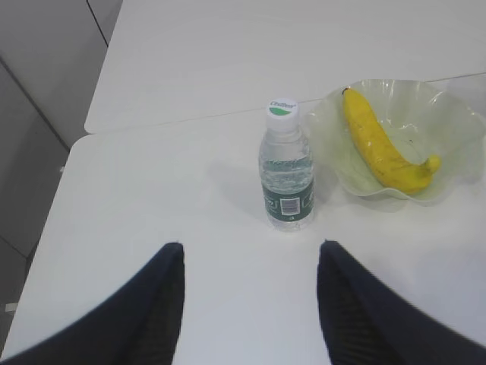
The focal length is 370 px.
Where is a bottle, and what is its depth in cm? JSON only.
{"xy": [285, 159], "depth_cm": 36.5}
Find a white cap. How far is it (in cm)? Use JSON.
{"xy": [282, 110], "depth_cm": 33.1}
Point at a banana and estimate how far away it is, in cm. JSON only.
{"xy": [393, 171], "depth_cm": 43.6}
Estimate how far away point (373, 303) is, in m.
0.082
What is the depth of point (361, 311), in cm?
8.2
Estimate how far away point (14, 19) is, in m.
1.036
